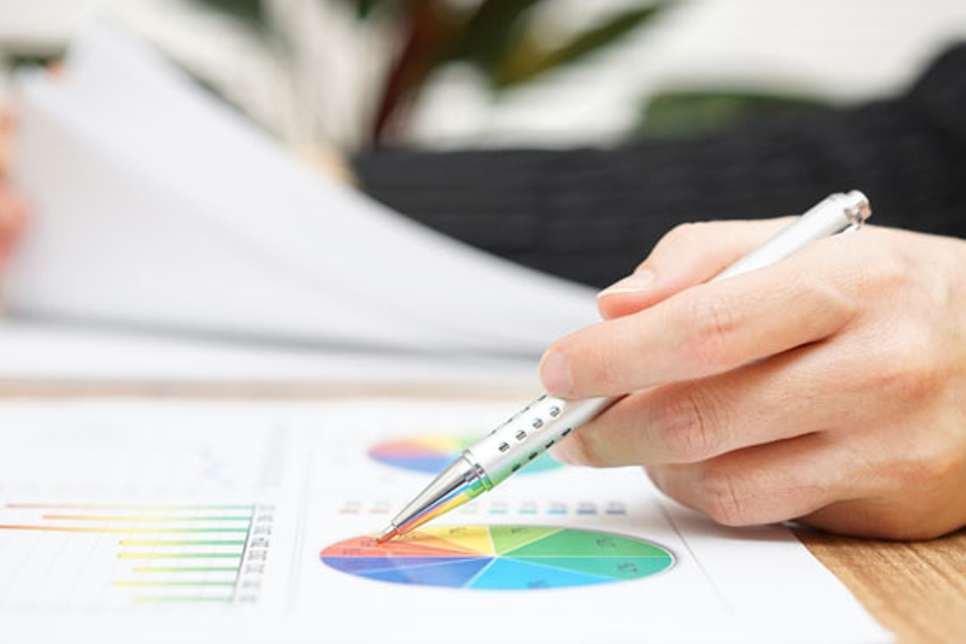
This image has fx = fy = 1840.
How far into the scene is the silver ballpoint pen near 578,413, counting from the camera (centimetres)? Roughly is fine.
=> about 42 centimeters
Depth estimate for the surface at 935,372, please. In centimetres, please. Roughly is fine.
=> about 43 centimeters
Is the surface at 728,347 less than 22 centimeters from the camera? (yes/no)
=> no
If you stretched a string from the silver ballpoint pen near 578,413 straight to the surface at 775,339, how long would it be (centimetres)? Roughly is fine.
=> about 5 centimeters
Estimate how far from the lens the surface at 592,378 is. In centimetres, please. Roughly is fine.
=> about 40 centimeters
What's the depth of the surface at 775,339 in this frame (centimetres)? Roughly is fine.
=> about 41 centimeters
